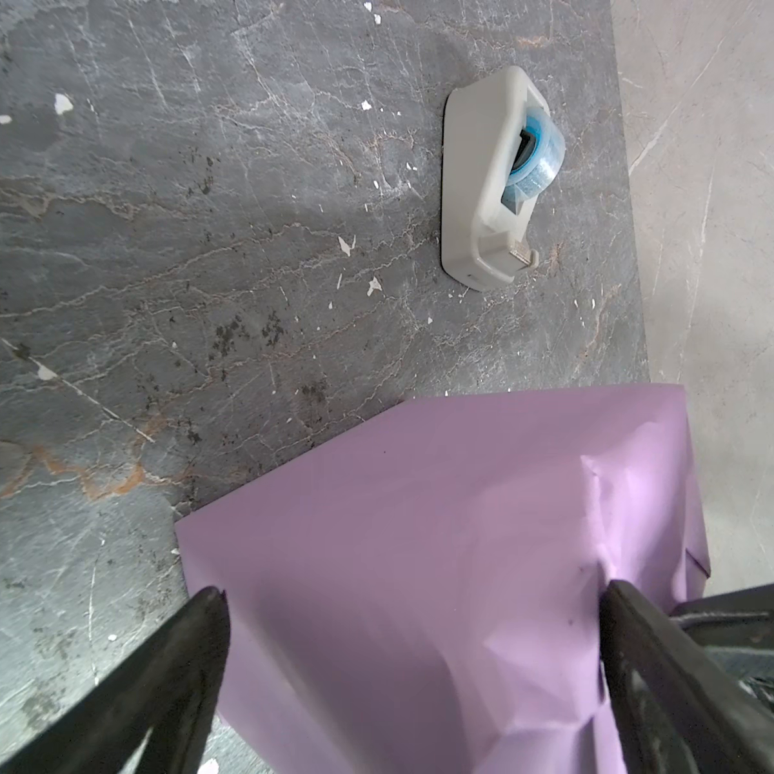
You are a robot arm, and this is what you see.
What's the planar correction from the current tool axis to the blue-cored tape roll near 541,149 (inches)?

Move the gripper 3.1 inches to the right and 3.2 inches up.

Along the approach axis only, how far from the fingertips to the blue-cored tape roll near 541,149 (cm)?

21.6 centimeters ahead.

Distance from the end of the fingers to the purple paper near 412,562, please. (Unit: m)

0.016 meters in a straight line.

